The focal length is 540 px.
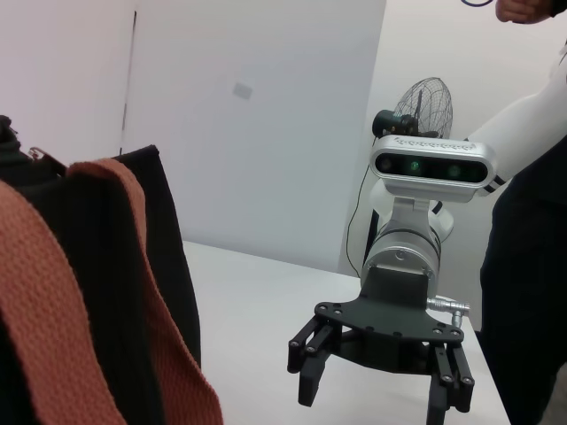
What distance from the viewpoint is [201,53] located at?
2.885 feet

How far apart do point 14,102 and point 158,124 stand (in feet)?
0.83

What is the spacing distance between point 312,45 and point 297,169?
0.625 ft

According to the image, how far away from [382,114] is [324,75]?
1.24 metres

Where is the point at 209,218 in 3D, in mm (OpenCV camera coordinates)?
(-115, 6, 914)

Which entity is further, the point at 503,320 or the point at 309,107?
the point at 503,320

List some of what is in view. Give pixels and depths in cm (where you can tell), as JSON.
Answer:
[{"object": "fan", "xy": [424, 108], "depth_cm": 204.1}, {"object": "bag", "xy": [98, 266]}]

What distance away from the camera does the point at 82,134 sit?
841 millimetres

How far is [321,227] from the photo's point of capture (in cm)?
86.6

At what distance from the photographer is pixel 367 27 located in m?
0.80

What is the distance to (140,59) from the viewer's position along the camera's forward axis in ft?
2.98

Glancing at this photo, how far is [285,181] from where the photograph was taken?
87.0 cm

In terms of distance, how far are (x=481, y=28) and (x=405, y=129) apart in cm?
45.1

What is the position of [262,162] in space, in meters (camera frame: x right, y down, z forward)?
(-0.024, -0.085, 0.877)

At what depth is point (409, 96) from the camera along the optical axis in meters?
2.04

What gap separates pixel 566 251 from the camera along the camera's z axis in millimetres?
962

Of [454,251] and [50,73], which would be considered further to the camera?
[454,251]

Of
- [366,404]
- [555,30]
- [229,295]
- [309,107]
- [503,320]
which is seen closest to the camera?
[366,404]
